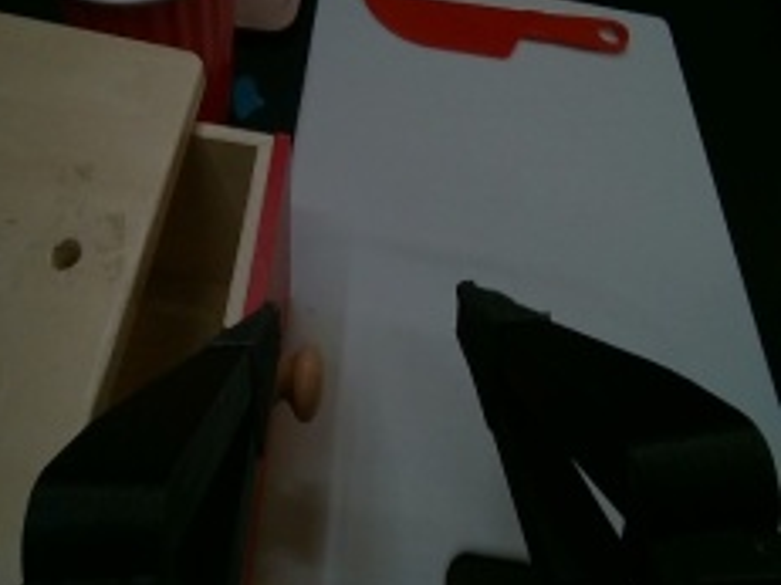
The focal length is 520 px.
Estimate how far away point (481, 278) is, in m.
0.28
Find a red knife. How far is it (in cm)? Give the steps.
Position in the image: (478, 28)
Edge pixels: (373, 13), (624, 47)
Apparent span = sqrt((624 - 373)^2 + (47 - 13)^2) = 253 px
Physical span: about 18.6 cm
Distance = focal length * physical span / apparent span = 520 * 18.6 / 253 = 38.2 cm
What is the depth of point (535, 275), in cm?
28.6
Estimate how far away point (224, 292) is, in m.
0.26
